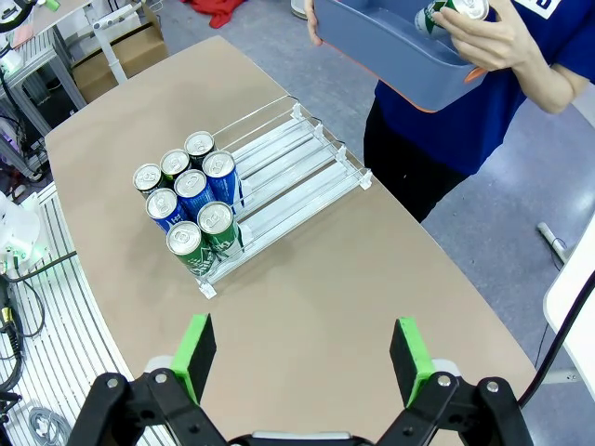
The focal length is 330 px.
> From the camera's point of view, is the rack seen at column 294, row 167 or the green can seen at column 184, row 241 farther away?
the rack
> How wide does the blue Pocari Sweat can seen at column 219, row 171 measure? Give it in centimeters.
approx. 4.5 centimeters
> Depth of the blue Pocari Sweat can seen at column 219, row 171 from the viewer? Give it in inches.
approx. 19.6 inches
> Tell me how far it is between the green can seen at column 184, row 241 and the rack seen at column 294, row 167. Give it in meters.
approx. 0.294 meters
